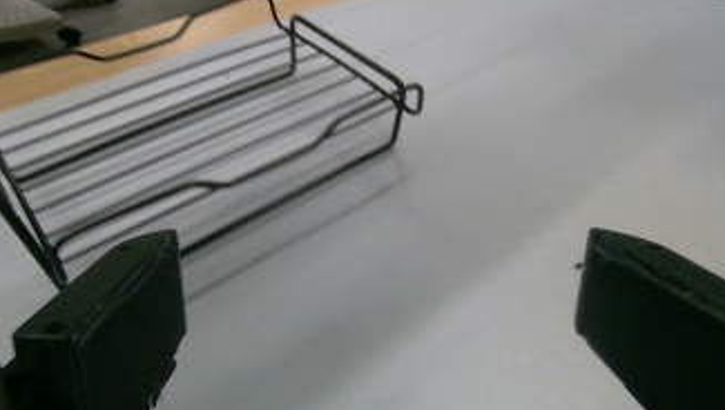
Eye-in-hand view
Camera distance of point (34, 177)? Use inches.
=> 10.5
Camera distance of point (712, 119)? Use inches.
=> 13.9
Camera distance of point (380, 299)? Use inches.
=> 9.0
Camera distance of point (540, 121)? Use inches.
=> 13.3
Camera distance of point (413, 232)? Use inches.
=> 10.2
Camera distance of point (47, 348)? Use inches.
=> 2.3
